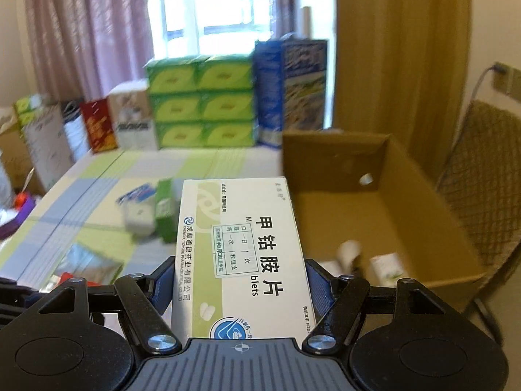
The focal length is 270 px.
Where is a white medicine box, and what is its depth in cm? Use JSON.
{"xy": [242, 256], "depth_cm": 13.2}
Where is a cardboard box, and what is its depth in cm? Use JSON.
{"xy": [406, 208], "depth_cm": 38.0}
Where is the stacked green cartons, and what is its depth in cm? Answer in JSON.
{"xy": [202, 103], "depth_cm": 63.3}
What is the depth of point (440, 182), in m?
0.737
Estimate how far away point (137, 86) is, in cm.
63.8
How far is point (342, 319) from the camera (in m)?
0.066
